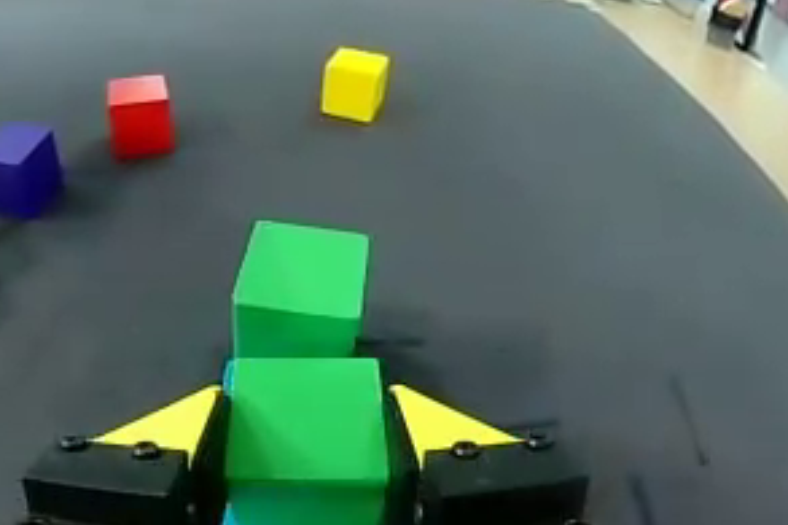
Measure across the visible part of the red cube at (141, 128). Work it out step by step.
Real size ~ 3.9 cm
Opposite edges: (136, 79), (145, 157)
Size in pixels = sqrt((145 - 136)**2 + (157 - 79)**2) = 79 px
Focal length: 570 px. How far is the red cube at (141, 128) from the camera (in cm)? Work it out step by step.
Distance from the camera = focal length * real size / size in pixels = 570 * 3.9 / 79 = 28.1 cm
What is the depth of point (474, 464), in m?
0.072
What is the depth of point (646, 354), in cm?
19.1
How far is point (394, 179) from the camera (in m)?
0.276
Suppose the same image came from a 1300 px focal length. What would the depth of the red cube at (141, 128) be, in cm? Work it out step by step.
Distance from the camera = focal length * real size / size in pixels = 1300 * 3.9 / 79 = 64.2 cm
